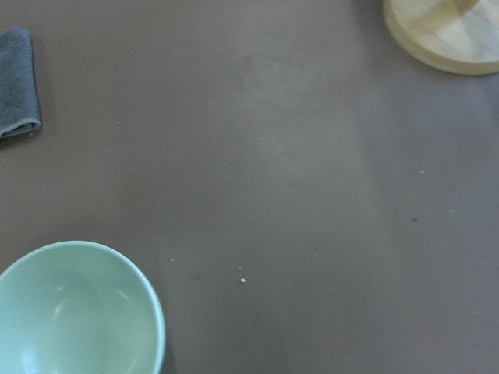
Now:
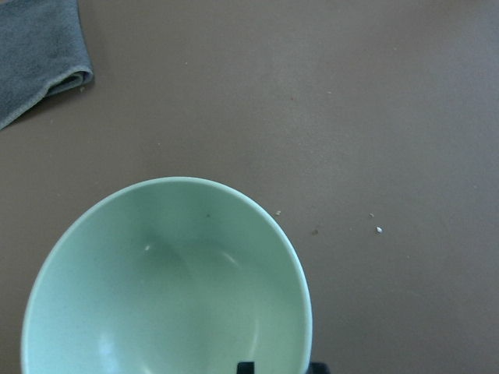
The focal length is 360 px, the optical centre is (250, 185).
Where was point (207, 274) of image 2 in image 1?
[112, 304]
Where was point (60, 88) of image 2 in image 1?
[12, 133]
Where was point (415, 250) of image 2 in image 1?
[265, 298]
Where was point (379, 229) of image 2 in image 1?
[242, 279]
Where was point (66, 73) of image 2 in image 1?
[16, 124]
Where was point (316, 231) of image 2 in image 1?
[197, 277]
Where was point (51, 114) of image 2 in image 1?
[4, 154]
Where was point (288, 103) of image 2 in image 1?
[194, 168]
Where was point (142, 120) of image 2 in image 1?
[77, 169]
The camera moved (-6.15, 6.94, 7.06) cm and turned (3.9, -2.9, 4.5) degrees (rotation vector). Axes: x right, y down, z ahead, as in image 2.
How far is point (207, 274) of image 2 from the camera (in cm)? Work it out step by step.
In image 1: (112, 304)
Lens distortion: small
Without the rotation = (112, 304) rotated by (-3.9, 2.9, -4.5) degrees = (140, 339)
Shift in x = 140 − 207 = -67 px
Pixels from centre = 140 − 250 = -110 px
Depth = (focal length × move right − pixels from centre × move ahead) ÷ shift = (360 × (-6.15) − (-110) × 7.06) ÷ (-67) = (-2214 − (-776.6)) ÷ (-67) = -1437.4 ÷ (-67) = 21.5 cm
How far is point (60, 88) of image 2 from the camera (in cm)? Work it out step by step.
In image 1: (12, 133)
Lens distortion: small
Without the rotation = (12, 133) rotated by (-3.9, 2.9, -4.5) degrees = (36, 176)
Shift in y = 176 − 88 = 88 px
Pixels from centre = 176 − 185 = -9 px
Depth = (focal length × move down − pixels from centre × move ahead) ÷ shift = (360 × 6.94 − (-9) × 7.06) ÷ 88 = (2498.4 − (-63.54)) ÷ 88 = 2561.94 ÷ 88 = 29.1 cm
